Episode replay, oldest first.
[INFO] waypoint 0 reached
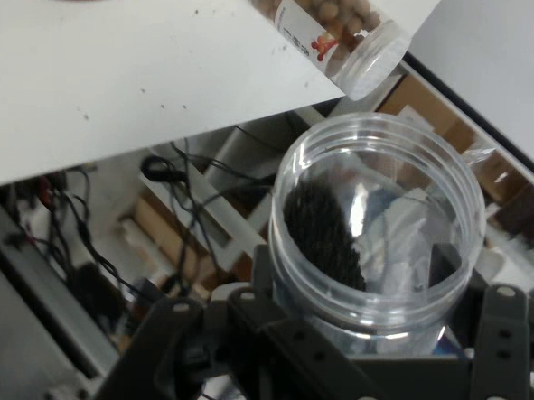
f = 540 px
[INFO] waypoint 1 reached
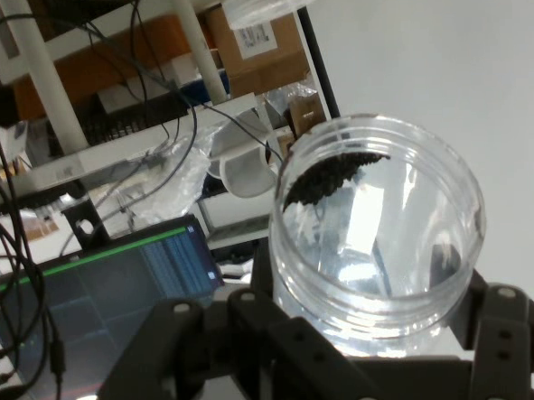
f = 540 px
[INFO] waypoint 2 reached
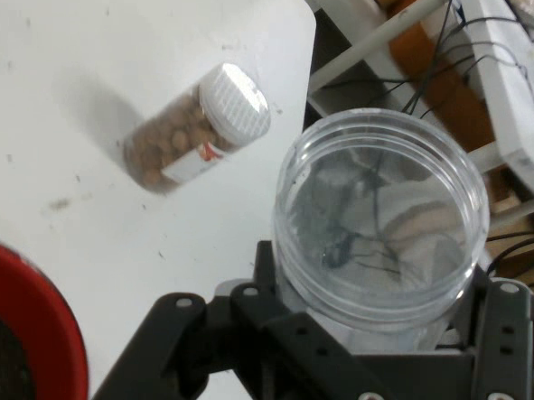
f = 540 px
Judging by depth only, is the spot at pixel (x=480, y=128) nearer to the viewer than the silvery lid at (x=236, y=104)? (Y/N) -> N
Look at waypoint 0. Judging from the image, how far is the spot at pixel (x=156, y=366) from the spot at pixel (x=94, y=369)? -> approximately 570 mm
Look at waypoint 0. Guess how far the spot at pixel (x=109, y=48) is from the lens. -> approximately 373 mm
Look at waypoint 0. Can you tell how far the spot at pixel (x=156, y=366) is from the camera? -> approximately 115 mm
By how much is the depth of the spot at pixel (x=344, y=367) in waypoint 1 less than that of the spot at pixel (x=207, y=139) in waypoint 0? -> 1651 mm
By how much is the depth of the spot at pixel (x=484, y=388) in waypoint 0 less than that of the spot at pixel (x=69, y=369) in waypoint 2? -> 213 mm
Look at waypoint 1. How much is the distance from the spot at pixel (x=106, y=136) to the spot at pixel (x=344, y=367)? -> approximately 1460 mm
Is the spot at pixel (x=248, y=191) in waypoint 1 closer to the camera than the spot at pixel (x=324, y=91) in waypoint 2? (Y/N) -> N
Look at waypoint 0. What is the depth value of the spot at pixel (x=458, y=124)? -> approximately 1364 mm
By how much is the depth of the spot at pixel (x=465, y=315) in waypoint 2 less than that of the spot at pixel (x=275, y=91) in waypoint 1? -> 1367 mm
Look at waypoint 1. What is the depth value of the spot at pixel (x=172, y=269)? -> approximately 1151 mm
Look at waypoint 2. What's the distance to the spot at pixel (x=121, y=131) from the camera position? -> approximately 488 mm
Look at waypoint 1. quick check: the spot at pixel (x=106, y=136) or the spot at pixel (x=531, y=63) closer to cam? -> the spot at pixel (x=531, y=63)
